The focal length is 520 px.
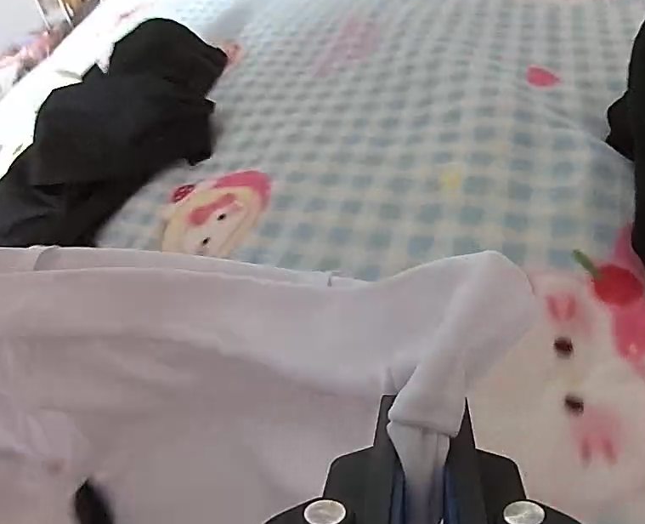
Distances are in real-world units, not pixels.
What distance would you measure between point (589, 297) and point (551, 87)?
0.23 m

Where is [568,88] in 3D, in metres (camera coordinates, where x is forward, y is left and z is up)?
(0.399, -0.207, 0.153)

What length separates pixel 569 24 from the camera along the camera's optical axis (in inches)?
18.90

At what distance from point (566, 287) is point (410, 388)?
0.662 feet

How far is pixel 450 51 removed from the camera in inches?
19.56

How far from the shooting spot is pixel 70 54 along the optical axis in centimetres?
106.5

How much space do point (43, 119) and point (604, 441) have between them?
59.5 centimetres

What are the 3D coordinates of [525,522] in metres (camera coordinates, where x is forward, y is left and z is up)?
(0.070, -0.030, -0.041)

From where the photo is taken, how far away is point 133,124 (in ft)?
1.69

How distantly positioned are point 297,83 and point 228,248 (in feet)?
0.84

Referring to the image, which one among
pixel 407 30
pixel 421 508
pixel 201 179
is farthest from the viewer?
pixel 407 30

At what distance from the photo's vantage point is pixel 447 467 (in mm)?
90

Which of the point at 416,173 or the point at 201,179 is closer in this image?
the point at 416,173

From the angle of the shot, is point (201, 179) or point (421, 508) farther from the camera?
point (201, 179)

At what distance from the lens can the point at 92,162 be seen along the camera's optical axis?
1.617 feet

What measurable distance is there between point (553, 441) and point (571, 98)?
301mm

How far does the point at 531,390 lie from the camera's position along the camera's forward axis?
9.35 inches

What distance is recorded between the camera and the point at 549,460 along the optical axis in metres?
0.21

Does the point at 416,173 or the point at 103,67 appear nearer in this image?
the point at 416,173

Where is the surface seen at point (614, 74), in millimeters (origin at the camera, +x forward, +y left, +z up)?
(394, -254, 173)

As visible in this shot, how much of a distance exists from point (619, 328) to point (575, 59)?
0.31m

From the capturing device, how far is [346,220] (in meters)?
0.37

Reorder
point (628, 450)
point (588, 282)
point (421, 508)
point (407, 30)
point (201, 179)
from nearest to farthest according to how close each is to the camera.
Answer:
point (421, 508) → point (628, 450) → point (588, 282) → point (201, 179) → point (407, 30)
